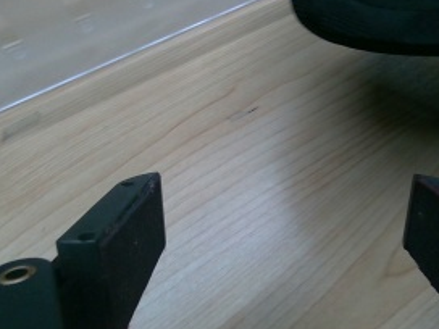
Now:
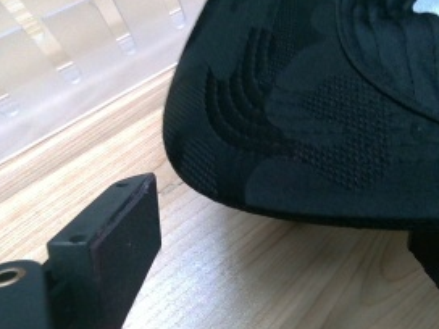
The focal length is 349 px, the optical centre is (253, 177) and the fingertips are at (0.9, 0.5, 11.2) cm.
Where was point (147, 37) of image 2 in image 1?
out of view
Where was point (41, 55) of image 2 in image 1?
out of view
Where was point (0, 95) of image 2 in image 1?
[84, 14]
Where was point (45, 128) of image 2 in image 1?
[114, 52]
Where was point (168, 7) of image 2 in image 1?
out of view
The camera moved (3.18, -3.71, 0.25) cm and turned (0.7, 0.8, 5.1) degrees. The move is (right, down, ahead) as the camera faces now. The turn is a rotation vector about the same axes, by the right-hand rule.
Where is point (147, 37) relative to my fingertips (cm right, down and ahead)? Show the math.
Same point in image 1: out of view, so can't triangulate
Estimated depth ≈ 22.3 cm
Right of the camera = (x − centre x) × depth / focal length = (147 − 253) × 22.3 / 349 = -6.8 cm
Down from the camera = (y − centre y) × depth / focal length = (37 − 177) × 22.3 / 349 = -8.9 cm
Offset = (right, down, depth) − fingertips = (-6.8, -8.9, 22.3) − (0.9, 0.5, 11.2) = (-7.7, -9.4, 11.1) cm
If I closed now, would that point be between the fingertips? no
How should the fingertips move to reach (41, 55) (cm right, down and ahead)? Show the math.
Same point in image 1: out of view, so can't triangulate
Estimated depth ≈ 18.9 cm
Right of the camera ≈ -11.6 cm
Down from the camera ≈ -6.7 cm
Offset = (right, down, depth) − fingertips = (-11.6, -6.7, 18.9) − (0.9, 0.5, 11.2) = (-12.5, -7.2, 7.7) cm
If I closed now, would that point be between the fingertips? no
